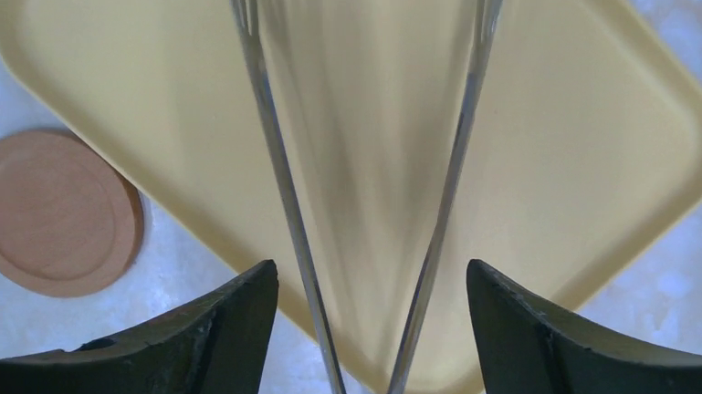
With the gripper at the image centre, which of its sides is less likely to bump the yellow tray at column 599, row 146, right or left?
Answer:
left
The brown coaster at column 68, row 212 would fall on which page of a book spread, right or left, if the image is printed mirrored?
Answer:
right
